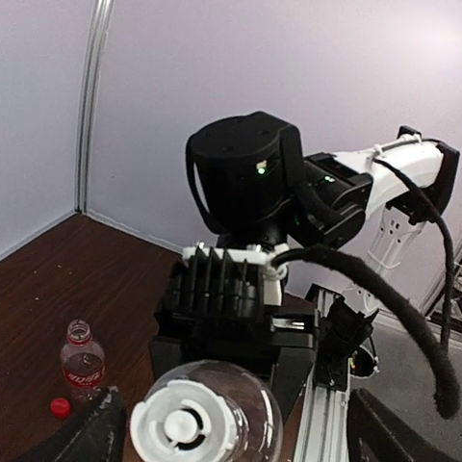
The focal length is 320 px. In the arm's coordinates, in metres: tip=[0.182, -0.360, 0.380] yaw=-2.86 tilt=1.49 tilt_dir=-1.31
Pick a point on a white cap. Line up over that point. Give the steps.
White cap: at (184, 423)
Going straight down, the gripper lands at: (236, 408)
Offset right in the picture ~ -0.016 m
Offset up in the picture ~ -0.009 m
Picture right, in the arm's axes = (cos(yaw), sin(yaw)) = (cos(-2.86), sin(-2.86)) = (-0.961, -0.278)
Picture up, in the arm's axes = (-sin(yaw), cos(yaw)) = (0.278, -0.961)
Move = offset right * picture right + offset up * picture up = -0.016 * (-0.961, -0.278) + (-0.009) * (0.278, -0.961) = (0.013, 0.013) m
Target = tip + move = (0.182, -0.360) + (0.013, 0.013) = (0.195, -0.347) m
Distance to move = sqrt(0.013**2 + 0.013**2) = 0.018 m
Lined up before the move (within 0.02 m)? 0.018 < 0.02, so yes
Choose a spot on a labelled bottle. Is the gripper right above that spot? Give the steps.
Labelled bottle: at (82, 355)
Going straight down, the gripper lands at: (236, 408)
Offset right in the picture ~ -0.139 m
Offset up in the picture ~ 0.184 m
Picture right, in the arm's axes = (cos(yaw), sin(yaw)) = (cos(-2.86), sin(-2.86)) = (-0.961, -0.278)
Picture up, in the arm's axes = (-sin(yaw), cos(yaw)) = (0.278, -0.961)
Move = offset right * picture right + offset up * picture up = -0.139 * (-0.961, -0.278) + 0.184 * (0.278, -0.961) = (0.185, -0.138) m
Target = tip + move = (0.182, -0.360) + (0.185, -0.138) = (0.367, -0.498) m
Distance to move = sqrt(0.185**2 + (-0.138)**2) = 0.231 m
Lined up (within 0.02 m)? 0.231 >= 0.02, so no
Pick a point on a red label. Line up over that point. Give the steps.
Red label: at (90, 380)
Going straight down, the gripper lands at: (236, 408)
Offset right in the picture ~ -0.128 m
Offset up in the picture ~ 0.176 m
Picture right, in the arm's axes = (cos(yaw), sin(yaw)) = (cos(-2.86), sin(-2.86)) = (-0.961, -0.278)
Picture up, in the arm's axes = (-sin(yaw), cos(yaw)) = (0.278, -0.961)
Move = offset right * picture right + offset up * picture up = -0.128 * (-0.961, -0.278) + 0.176 * (0.278, -0.961) = (0.172, -0.134) m
Target = tip + move = (0.182, -0.360) + (0.172, -0.134) = (0.354, -0.494) m
Distance to move = sqrt(0.172**2 + (-0.134)**2) = 0.218 m
Lined up before the move (within 0.02 m)? 0.218 >= 0.02, so no
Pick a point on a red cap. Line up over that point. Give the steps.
Red cap: at (61, 406)
Going straight down, the gripper lands at: (236, 408)
Offset right in the picture ~ -0.177 m
Offset up in the picture ~ 0.158 m
Picture right, in the arm's axes = (cos(yaw), sin(yaw)) = (cos(-2.86), sin(-2.86)) = (-0.961, -0.278)
Picture up, in the arm's axes = (-sin(yaw), cos(yaw)) = (0.278, -0.961)
Move = offset right * picture right + offset up * picture up = -0.177 * (-0.961, -0.278) + 0.158 * (0.278, -0.961) = (0.214, -0.103) m
Target = tip + move = (0.182, -0.360) + (0.214, -0.103) = (0.396, -0.463) m
Distance to move = sqrt(0.214**2 + (-0.103)**2) = 0.237 m
Lined up before the move (within 0.02 m)? 0.237 >= 0.02, so no
